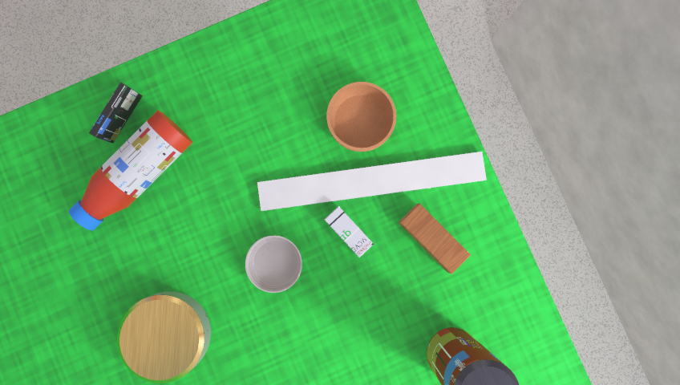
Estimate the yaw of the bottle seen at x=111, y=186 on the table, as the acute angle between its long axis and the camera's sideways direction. 46°
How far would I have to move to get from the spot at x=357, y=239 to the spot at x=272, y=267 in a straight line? 9 cm
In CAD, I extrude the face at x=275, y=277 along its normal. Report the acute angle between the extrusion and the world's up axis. 0°
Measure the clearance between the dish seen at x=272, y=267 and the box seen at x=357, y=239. 4 cm
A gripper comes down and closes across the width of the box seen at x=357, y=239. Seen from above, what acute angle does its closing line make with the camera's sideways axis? 41°
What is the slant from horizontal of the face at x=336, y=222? 0°
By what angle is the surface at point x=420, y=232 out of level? 0°
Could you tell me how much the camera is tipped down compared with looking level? 87°
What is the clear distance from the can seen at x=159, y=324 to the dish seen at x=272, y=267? 6 cm
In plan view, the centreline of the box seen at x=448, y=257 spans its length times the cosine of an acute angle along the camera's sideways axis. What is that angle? 45°
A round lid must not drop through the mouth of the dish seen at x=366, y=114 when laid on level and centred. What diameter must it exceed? 6 cm
